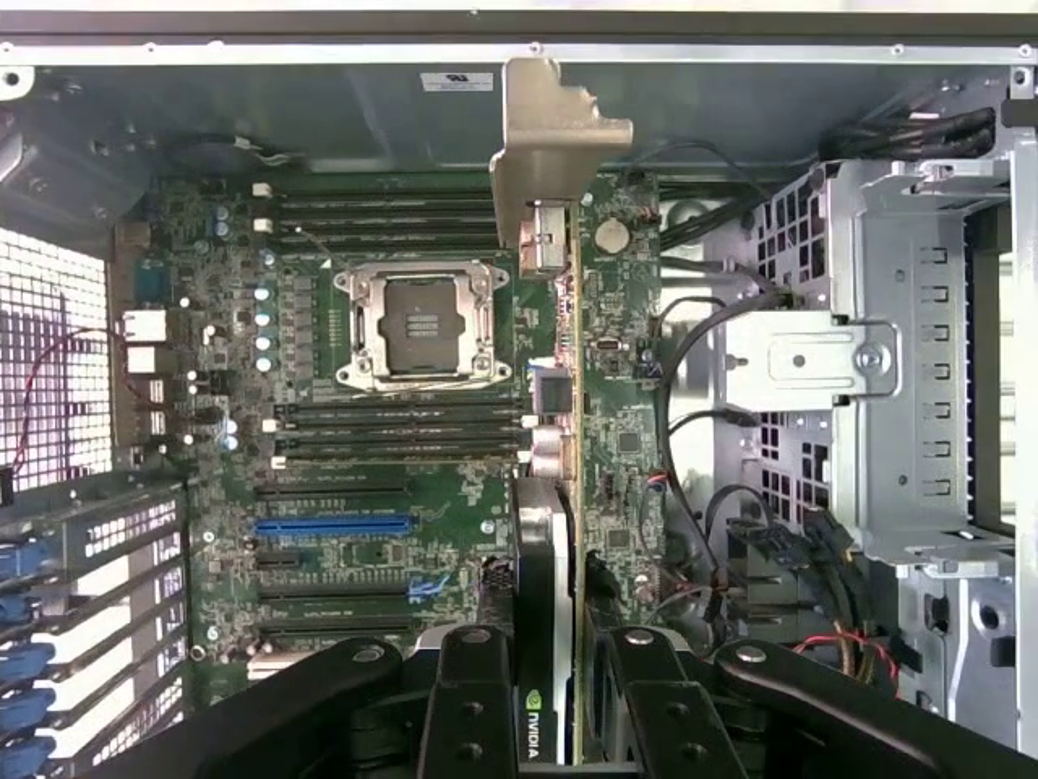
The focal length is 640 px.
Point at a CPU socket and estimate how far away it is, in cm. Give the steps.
Position in the image: (419, 315)
Opposite edges: (351, 328), (492, 323)
Span in pixels = sqrt((492 - 351)^2 + (328 - 323)^2) = 141 px
Real span: about 8.3 cm
Distance = focal length * real span / span in pixels = 640 * 8.3 / 141 = 37.7 cm
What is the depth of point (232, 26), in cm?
22.7
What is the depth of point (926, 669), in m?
0.307
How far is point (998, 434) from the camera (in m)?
0.301
